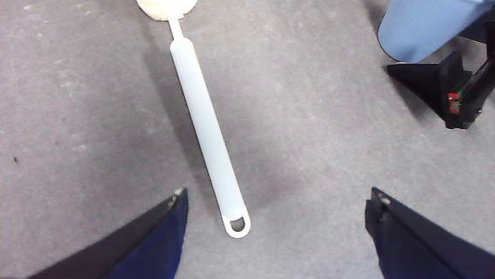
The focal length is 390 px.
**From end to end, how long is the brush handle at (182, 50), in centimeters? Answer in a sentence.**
The longest visible dimension of the brush handle at (182, 50) is 16.8cm.

